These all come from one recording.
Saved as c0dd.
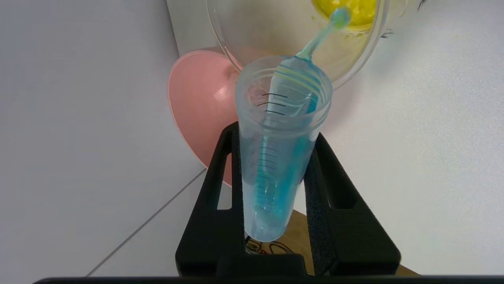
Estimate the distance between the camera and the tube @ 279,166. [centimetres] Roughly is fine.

10 cm

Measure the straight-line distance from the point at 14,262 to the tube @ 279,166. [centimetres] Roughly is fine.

29 cm

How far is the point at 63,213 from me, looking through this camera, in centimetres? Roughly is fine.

26 cm

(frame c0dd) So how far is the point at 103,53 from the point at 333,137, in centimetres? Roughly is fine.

25 cm

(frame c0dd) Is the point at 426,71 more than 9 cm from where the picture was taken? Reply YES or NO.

YES

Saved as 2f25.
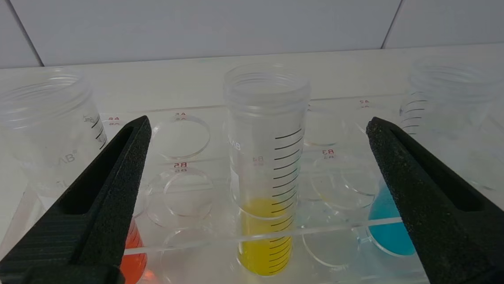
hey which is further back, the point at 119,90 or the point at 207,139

the point at 119,90

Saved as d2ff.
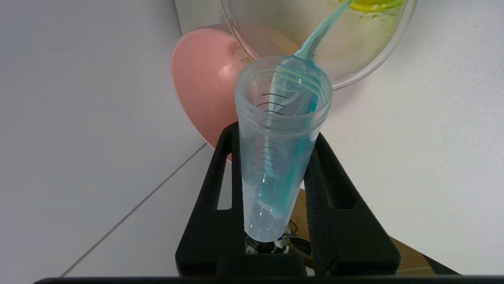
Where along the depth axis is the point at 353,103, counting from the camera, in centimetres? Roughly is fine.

24 cm

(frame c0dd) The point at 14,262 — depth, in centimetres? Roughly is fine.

24 cm

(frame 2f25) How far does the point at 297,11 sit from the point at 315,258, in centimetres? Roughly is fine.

24 cm

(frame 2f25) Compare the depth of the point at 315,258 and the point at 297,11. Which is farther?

the point at 297,11

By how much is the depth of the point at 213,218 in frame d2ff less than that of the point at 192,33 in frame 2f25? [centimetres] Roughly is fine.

22 cm

